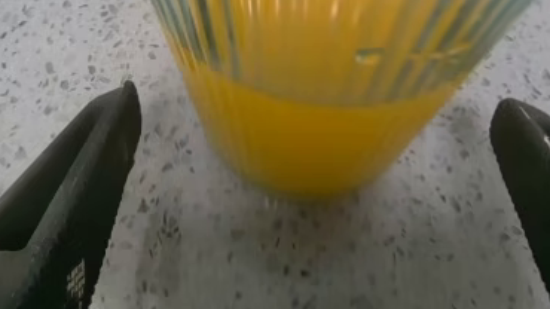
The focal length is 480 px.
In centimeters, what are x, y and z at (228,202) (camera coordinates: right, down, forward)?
(-1.4, 1.4, 14.5)

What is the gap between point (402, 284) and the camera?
137 mm

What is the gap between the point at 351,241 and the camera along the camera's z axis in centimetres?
14.2

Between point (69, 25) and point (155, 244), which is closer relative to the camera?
point (155, 244)

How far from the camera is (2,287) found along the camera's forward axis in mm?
71

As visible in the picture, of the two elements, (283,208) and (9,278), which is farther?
(283,208)

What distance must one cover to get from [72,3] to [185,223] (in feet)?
0.313

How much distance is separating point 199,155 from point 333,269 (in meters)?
0.053

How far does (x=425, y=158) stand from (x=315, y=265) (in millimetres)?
49

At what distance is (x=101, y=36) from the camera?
0.169m

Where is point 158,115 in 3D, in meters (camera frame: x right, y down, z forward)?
(-0.038, -0.013, 0.157)

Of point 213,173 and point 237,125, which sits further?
point 213,173

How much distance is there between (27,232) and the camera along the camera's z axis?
8.2 centimetres

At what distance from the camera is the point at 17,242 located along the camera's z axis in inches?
3.16

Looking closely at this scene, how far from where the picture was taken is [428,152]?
15.4 centimetres

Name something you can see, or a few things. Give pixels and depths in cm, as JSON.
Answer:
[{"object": "liquid", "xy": [314, 118], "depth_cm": 9.3}]

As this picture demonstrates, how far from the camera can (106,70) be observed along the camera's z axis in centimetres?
16.3

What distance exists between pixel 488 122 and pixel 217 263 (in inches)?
3.87
